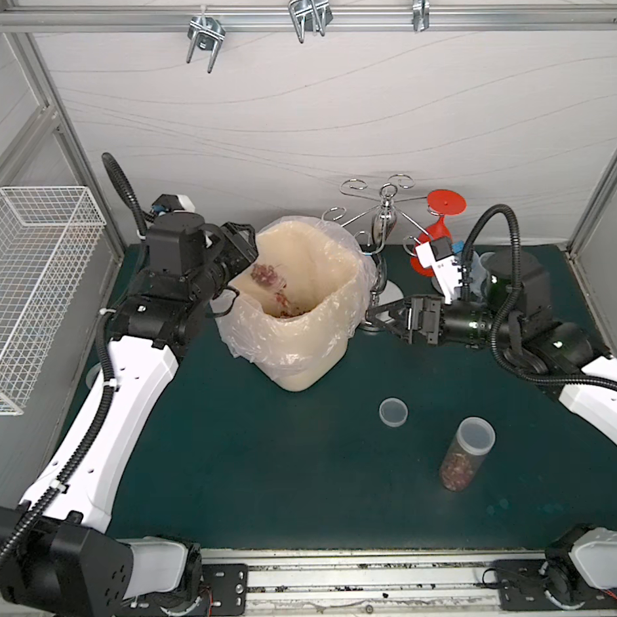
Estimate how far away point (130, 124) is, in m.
1.000
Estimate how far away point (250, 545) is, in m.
0.797
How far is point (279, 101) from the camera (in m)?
0.962
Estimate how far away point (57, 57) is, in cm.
89.1
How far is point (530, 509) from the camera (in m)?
0.833
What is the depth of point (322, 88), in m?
0.940
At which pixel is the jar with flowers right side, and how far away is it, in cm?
(475, 436), 74.1 cm
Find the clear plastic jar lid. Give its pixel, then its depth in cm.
(393, 412), 94.7 cm
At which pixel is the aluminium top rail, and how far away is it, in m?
(298, 19), 0.777 m
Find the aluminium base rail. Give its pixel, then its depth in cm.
(492, 585), 75.1 cm
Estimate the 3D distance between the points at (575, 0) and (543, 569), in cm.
94.7
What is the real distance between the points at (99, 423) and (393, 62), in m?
0.791
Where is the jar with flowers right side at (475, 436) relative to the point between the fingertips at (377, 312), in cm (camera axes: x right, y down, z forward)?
15.6, 19.3, 4.2
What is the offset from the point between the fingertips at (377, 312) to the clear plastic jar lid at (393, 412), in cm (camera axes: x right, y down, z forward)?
5.5, 20.9, 24.8
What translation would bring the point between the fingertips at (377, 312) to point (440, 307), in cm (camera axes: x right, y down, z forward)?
7.6, -0.9, -7.5
